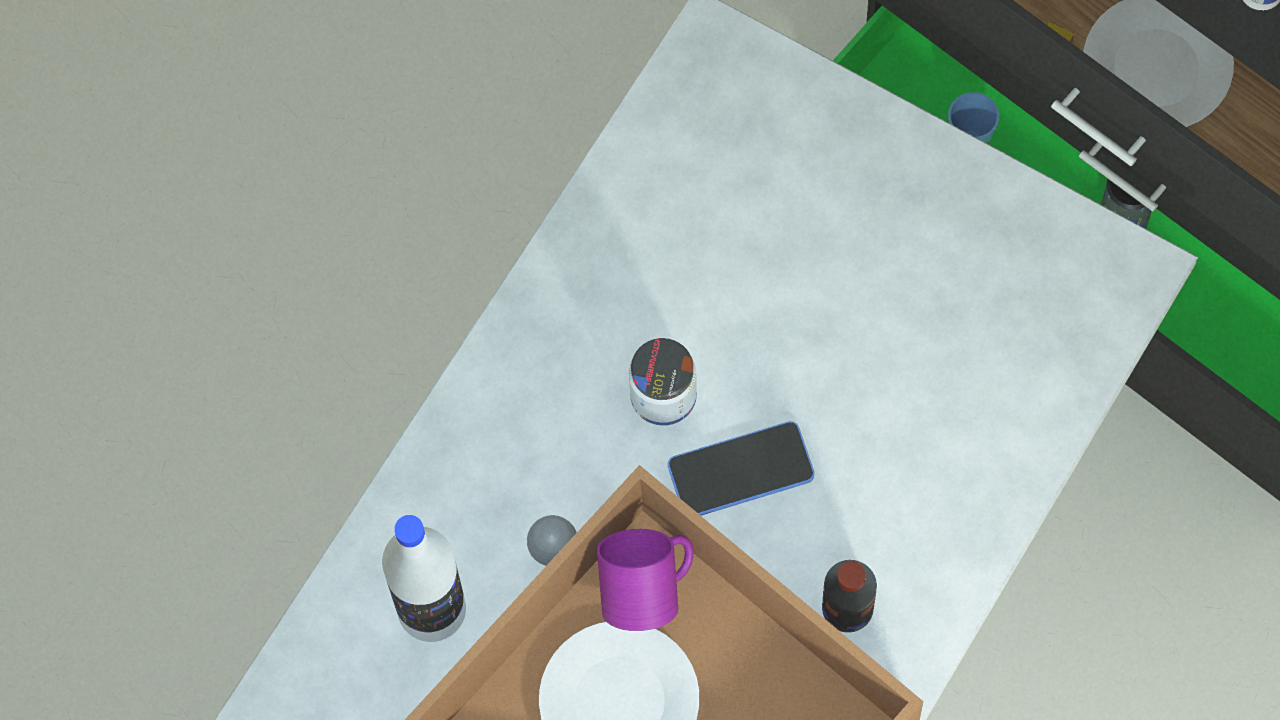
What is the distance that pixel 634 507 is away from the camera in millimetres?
3928

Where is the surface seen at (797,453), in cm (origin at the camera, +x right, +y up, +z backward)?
(17.6, -10.4, -398.3)

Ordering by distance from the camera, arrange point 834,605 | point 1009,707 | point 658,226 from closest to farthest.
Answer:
point 834,605 < point 658,226 < point 1009,707

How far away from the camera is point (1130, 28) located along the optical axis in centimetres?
425.2

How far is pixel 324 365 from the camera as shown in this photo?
4864 mm

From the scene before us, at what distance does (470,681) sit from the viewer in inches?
151.55

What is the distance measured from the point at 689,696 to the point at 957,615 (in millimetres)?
310

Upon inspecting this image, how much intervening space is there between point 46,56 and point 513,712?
1559mm

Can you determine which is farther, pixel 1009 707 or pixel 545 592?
pixel 1009 707

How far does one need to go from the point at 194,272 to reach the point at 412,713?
1294mm

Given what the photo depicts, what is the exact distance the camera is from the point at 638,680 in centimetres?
390.1

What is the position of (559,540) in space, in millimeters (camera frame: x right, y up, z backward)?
(-88, -197, -3907)

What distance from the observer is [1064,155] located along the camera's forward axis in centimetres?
474.8

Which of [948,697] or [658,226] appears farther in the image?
[948,697]

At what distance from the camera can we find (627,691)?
3897 millimetres

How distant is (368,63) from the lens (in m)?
5.015

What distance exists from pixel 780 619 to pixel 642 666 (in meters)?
0.159
